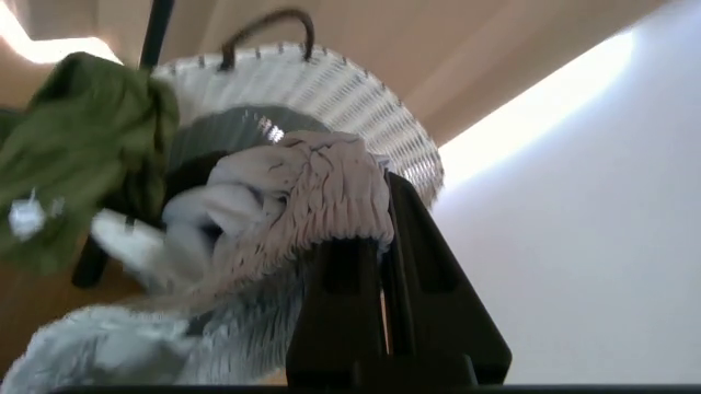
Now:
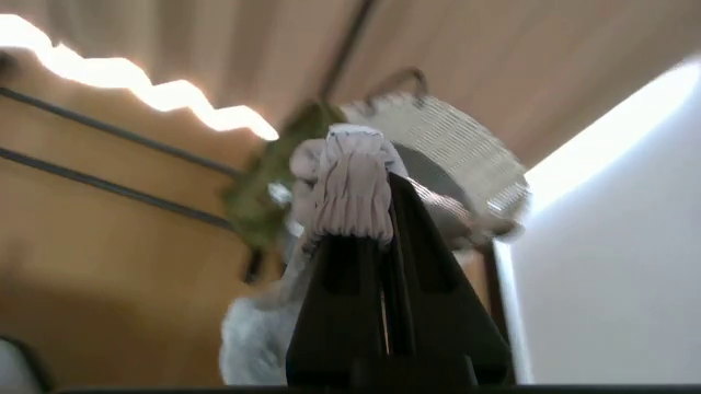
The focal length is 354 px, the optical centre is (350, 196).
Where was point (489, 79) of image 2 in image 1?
[409, 28]
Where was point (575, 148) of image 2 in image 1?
[497, 121]
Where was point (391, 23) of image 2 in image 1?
out of view
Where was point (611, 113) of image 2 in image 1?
[540, 85]
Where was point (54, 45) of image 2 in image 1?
out of view
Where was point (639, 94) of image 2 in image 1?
[571, 67]
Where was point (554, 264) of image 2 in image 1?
[462, 248]
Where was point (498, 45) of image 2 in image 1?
out of view
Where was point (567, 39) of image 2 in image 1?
out of view
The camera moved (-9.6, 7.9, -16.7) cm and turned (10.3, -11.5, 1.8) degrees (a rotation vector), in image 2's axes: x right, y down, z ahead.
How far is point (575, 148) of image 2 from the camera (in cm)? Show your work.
In image 1: (497, 121)
Lens distortion: small
Without the rotation = (497, 121) rotated by (-10.3, 11.5, -1.8) degrees = (583, 175)
Shift in y = 175 − 148 = 27 px
Pixels from centre = 175 − 196 = -21 px
Depth = (focal length × move down − pixels from centre × move ahead) / shift = (354 × 7.9 − (-21) × (-16.7)) / 27 = (2796.6 − 350.7) / 27 = 2445.9 / 27 = 90.6 cm
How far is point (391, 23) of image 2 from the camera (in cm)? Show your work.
In image 1: out of view, so can't triangulate
Depth by eye ≈ 83.0 cm
